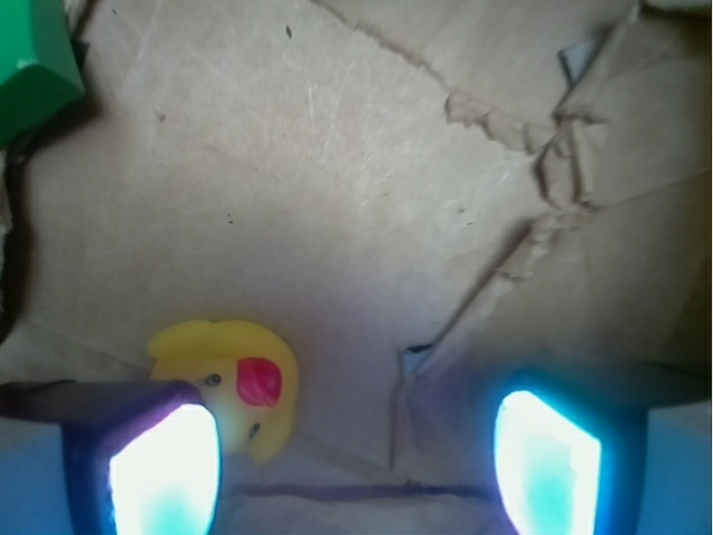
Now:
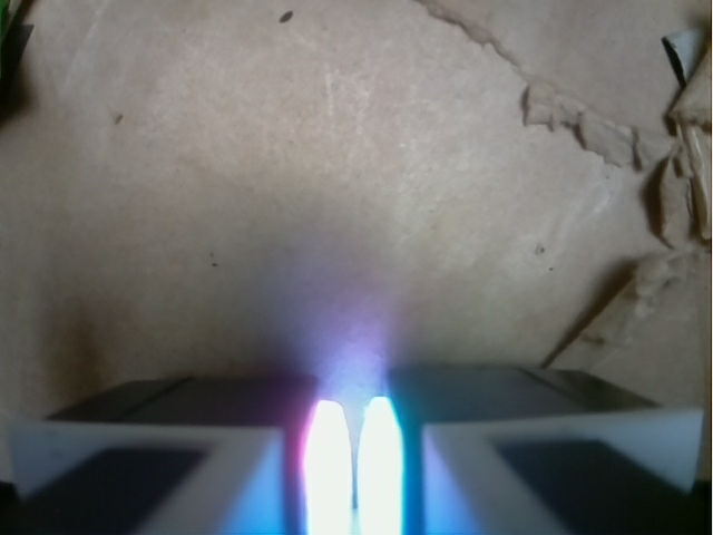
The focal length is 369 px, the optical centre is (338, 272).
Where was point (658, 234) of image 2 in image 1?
[546, 198]
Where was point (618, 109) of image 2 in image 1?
[517, 109]
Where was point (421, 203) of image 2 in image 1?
[376, 178]
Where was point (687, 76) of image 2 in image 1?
[576, 80]
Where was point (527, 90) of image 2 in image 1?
[448, 98]
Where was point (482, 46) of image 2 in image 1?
[417, 67]
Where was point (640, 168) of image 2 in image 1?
[531, 152]
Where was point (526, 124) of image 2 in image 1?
[448, 122]
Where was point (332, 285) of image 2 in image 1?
[314, 236]
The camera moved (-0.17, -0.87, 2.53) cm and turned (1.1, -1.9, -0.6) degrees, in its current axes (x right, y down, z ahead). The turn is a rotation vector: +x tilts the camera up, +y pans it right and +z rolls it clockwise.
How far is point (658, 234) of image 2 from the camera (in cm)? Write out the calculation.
Same point in image 1: (546, 198)
Lens distortion: too large to triangulate
Depth by eye ≈ 5.8 cm
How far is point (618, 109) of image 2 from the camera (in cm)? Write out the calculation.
Same point in image 1: (517, 109)
Lens distortion: too large to triangulate
Depth by eye ≈ 5.5 cm
